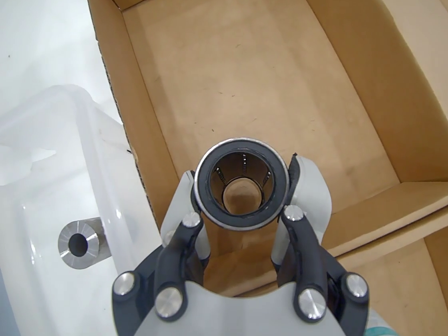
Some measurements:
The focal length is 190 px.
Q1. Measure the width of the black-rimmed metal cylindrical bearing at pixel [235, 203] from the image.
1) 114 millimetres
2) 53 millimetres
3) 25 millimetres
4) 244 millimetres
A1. 2) 53 millimetres

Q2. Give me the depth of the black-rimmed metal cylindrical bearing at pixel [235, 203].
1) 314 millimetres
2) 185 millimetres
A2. 2) 185 millimetres

